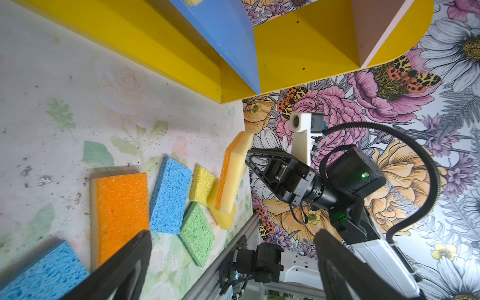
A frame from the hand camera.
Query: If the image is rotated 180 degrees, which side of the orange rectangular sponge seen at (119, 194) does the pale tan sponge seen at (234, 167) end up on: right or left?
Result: left
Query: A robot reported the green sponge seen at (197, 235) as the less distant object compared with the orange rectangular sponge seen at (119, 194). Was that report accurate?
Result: no
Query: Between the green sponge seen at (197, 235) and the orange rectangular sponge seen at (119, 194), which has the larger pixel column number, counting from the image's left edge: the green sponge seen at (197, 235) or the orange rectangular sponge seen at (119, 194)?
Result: the green sponge
